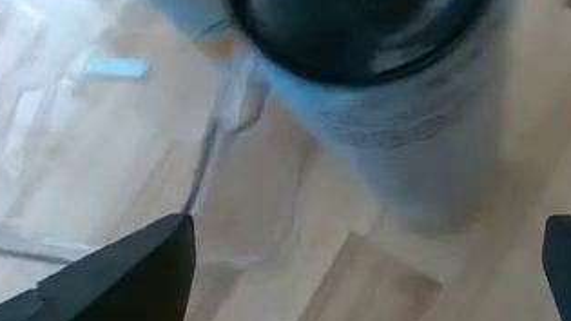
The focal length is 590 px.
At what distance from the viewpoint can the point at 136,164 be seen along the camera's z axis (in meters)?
0.296

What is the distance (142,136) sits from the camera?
0.300 m

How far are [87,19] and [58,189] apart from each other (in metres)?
0.097

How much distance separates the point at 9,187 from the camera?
0.318 meters

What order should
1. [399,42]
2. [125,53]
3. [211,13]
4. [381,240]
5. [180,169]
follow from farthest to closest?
[125,53] → [180,169] → [381,240] → [211,13] → [399,42]

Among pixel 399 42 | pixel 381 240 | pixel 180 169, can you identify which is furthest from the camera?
pixel 180 169

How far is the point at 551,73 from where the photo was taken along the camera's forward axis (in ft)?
0.791

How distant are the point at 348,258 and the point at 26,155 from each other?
184 millimetres

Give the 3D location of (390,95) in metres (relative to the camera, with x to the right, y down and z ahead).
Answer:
(0.019, -0.012, 0.107)

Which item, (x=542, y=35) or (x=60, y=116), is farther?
(x=60, y=116)

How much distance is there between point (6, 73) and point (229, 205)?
164 millimetres

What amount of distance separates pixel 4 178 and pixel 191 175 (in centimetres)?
10.9

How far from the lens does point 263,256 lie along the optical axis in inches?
10.30

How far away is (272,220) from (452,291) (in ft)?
0.272

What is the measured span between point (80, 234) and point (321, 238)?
0.403 feet

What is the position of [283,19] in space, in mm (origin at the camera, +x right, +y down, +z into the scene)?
(0, -27, 111)

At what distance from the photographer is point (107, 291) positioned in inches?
2.94

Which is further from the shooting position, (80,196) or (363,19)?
(80,196)

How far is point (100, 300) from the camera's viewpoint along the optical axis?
7.3 centimetres

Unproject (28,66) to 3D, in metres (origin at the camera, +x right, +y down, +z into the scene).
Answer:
(-0.144, -0.053, 0.336)

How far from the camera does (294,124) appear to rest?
10.79 inches

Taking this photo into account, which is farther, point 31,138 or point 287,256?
point 31,138

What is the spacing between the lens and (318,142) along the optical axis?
0.878 feet
